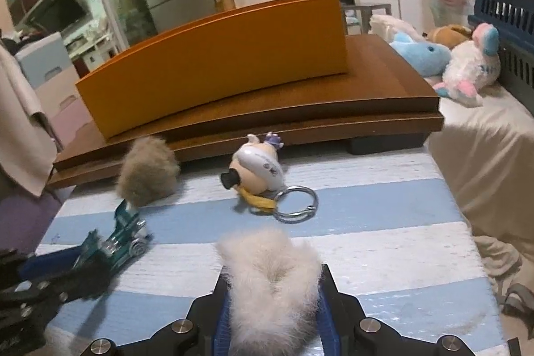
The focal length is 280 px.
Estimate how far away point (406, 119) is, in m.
0.167
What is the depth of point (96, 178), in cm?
22.9
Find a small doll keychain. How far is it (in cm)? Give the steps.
Pixel: (255, 174)
Edge pixels: (237, 151), (317, 208)
Span in the image = √((317 - 237)² + (208 - 151)²) = 98 px
Real span ≈ 5.9 cm
Distance = focal length · real span / span in the image = 280 · 5.9 / 98 = 16.9 cm
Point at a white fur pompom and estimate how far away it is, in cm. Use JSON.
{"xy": [273, 274], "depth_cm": 10.4}
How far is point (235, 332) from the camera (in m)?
0.095
